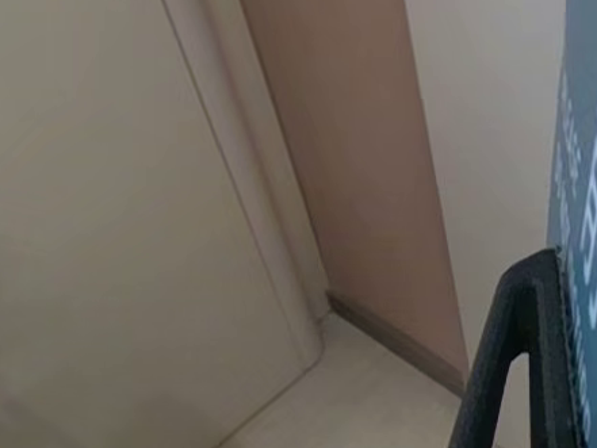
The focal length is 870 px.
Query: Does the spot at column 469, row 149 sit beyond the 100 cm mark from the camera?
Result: no
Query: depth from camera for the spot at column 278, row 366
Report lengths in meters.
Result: I'd estimate 1.160 m.
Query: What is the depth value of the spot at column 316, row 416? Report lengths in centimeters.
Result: Its depth is about 112.5 cm.
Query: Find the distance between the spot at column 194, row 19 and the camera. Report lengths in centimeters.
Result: Its depth is about 95.0 cm.
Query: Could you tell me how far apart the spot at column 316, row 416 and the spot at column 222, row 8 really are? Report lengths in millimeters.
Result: About 499 mm.
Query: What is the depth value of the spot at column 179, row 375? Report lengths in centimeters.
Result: 108.2 cm, roughly.
